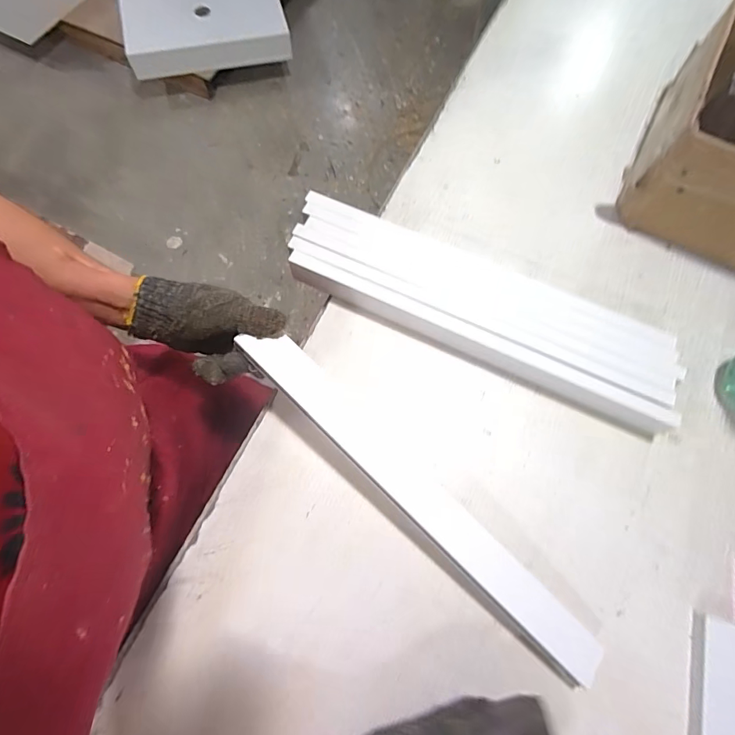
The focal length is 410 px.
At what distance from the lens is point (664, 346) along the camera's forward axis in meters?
0.429

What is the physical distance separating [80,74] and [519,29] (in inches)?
78.07

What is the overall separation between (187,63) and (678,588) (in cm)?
201.8

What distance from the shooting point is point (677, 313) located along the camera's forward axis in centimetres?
49.7

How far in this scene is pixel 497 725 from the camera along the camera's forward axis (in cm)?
32.4

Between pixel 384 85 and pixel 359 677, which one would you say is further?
pixel 384 85

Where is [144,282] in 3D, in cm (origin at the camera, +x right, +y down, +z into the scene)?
(-20.1, -7.7, 37.4)

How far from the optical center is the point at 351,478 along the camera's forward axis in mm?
418

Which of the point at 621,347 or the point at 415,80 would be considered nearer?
the point at 621,347

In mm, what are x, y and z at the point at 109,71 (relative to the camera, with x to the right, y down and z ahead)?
(-1089, -1251, 1748)

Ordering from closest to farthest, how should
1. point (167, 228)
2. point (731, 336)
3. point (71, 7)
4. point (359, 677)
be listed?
point (359, 677) < point (731, 336) < point (167, 228) < point (71, 7)

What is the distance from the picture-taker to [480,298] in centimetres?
45.3

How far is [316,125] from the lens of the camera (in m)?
1.672

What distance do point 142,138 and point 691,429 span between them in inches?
80.30

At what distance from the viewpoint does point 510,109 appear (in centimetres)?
59.2

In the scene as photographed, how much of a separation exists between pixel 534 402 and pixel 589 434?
65 mm

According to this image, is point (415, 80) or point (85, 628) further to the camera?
point (415, 80)

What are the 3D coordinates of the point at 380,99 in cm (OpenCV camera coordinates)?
(5.5, -111.9, 173.0)

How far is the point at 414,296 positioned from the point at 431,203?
164 mm

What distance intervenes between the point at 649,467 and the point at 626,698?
210 millimetres

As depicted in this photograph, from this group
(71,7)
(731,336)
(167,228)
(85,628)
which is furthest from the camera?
(71,7)

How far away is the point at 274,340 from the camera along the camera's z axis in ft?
1.315

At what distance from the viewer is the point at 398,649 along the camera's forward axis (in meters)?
0.372
